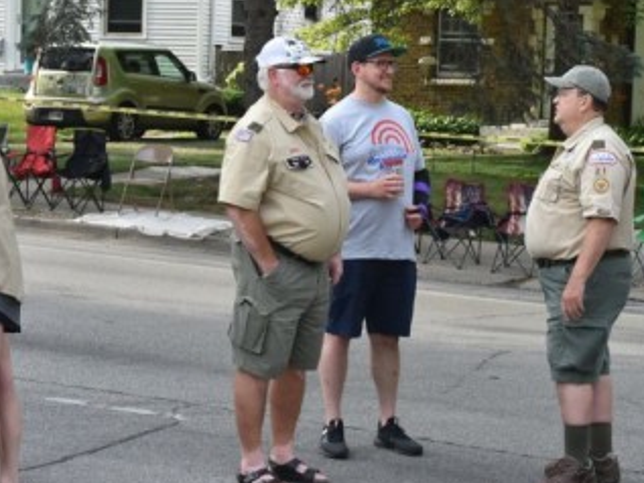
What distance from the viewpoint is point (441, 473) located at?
8.04 meters

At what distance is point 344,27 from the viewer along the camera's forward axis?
2531cm

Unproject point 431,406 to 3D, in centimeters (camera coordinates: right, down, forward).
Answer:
(59, 89, 971)

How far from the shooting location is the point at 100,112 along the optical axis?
2962cm

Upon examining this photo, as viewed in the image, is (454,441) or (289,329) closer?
(289,329)

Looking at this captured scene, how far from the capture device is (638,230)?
1701 cm

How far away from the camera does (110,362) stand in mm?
10641

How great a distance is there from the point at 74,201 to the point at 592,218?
13.4m

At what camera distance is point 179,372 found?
10.4 m

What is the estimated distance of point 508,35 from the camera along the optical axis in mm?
19844

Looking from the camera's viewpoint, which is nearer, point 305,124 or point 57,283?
point 305,124

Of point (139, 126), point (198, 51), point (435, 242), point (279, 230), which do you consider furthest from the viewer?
point (198, 51)

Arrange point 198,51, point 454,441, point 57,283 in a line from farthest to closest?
point 198,51
point 57,283
point 454,441

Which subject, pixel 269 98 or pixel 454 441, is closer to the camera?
pixel 269 98

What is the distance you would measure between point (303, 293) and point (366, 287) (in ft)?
3.01

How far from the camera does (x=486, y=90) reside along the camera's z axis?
20305mm

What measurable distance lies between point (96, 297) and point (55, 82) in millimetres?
17091

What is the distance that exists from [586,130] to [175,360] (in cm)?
398

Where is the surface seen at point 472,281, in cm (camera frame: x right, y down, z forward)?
(137, 36, 1656)

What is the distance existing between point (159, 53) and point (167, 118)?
1.38 metres

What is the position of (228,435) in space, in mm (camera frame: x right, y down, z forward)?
(-446, 927, 8668)

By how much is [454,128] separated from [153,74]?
5.38 m

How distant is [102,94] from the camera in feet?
98.8
